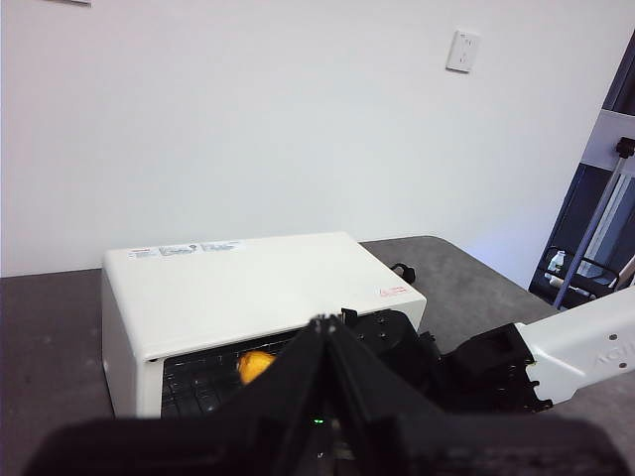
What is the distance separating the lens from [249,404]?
3.22 inches

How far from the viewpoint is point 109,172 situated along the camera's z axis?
0.779m

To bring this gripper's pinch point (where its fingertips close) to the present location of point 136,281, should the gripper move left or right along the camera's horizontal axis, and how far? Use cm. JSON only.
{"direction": "left", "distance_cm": 20.5}

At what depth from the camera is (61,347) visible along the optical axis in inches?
25.96

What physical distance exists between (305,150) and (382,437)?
91.7cm

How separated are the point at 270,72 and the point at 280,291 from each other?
0.482m

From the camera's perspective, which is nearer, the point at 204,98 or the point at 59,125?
the point at 59,125

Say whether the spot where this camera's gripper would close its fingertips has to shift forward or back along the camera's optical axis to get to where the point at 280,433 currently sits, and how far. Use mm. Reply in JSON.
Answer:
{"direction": "back", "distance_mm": 53}

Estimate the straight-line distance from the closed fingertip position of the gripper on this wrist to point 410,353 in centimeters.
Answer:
24.1

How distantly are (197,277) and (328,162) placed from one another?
1.794 ft

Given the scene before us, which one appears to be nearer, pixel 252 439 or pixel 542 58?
pixel 252 439

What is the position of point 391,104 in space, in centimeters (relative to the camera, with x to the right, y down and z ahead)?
(14.8, -30.0, 100.5)

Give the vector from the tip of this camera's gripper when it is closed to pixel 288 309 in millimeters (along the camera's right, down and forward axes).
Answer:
(-42, 49, 376)

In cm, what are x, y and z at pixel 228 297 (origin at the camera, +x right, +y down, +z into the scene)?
(-10.6, 6.5, 49.4)

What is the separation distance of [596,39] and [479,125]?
0.434m

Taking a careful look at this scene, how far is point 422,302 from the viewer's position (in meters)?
0.579

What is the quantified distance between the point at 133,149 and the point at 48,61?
0.574ft

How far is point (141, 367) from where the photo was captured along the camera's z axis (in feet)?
1.340

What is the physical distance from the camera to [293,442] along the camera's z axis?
7.9cm

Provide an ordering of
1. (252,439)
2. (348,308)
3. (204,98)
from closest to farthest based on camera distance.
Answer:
(252,439), (348,308), (204,98)

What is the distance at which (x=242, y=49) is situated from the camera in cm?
79.0

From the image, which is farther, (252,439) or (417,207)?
(417,207)

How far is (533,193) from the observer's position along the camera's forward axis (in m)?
1.447

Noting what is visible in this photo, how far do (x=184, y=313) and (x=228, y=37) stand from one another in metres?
0.524

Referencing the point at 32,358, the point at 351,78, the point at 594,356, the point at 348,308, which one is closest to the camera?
the point at 594,356

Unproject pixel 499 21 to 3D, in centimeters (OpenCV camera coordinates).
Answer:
(40.2, -50.2, 104.3)

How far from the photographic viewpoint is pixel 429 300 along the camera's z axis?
975 mm
